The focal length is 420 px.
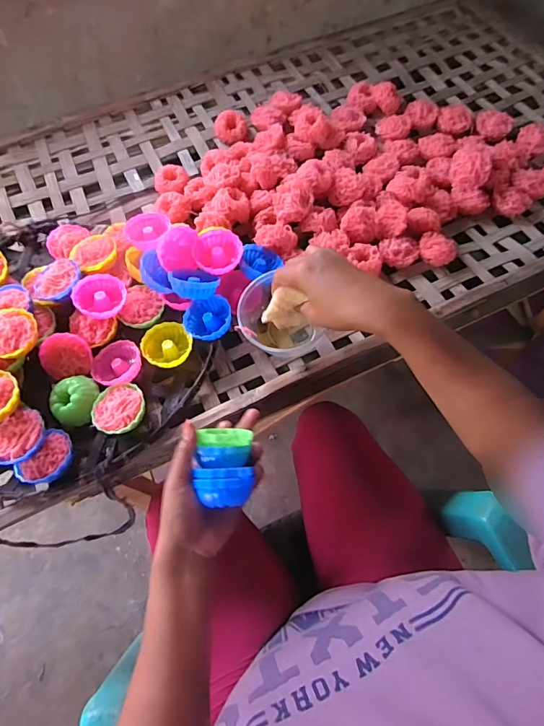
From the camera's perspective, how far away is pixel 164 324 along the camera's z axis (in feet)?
1.753

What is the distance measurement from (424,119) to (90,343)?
24.83 inches

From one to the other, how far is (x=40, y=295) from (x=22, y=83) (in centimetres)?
54.0

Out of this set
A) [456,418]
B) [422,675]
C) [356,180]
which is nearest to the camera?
[422,675]

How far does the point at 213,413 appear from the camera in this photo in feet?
1.616

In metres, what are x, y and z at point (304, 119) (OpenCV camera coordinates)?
(0.051, -0.375, 0.649)

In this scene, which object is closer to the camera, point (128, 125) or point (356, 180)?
point (356, 180)

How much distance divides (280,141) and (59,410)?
50.1 centimetres

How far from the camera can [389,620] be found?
31.5cm

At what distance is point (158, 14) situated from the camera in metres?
0.783

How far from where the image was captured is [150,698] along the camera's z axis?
1.131 feet

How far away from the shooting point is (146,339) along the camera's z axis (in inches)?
20.47

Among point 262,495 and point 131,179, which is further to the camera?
point 262,495

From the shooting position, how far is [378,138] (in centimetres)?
68.9

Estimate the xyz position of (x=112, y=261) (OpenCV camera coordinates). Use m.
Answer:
(-0.209, -0.133, 0.552)

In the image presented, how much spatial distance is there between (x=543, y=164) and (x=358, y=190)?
0.311 m

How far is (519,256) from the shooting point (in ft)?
1.921

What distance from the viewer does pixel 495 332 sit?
0.954m

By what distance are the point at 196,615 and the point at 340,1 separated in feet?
3.622

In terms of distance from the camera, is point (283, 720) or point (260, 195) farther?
point (260, 195)

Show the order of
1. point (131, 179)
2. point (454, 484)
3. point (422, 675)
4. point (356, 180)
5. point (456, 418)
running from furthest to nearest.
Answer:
point (454, 484) > point (131, 179) > point (356, 180) > point (456, 418) > point (422, 675)

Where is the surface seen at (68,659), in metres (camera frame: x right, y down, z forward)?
(-0.453, 0.659, 0.937)

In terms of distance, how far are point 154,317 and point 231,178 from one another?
0.768 feet
